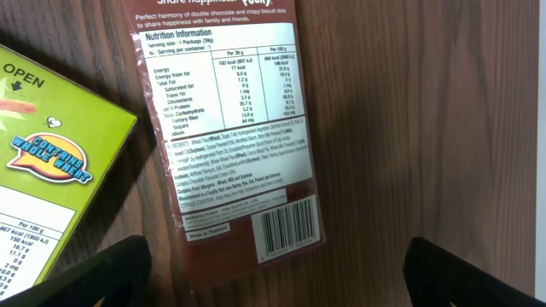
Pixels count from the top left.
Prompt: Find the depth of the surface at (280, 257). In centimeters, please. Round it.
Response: Its depth is about 15 centimeters.

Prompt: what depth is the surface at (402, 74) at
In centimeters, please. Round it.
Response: Looks like 20 centimeters.

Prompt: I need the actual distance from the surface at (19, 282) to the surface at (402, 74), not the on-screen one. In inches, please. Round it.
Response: About 9 inches.

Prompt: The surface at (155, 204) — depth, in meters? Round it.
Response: Roughly 0.15 meters from the viewpoint.

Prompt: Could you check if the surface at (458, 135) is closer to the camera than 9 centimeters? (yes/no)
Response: No

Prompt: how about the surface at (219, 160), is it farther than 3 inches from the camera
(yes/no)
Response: Yes

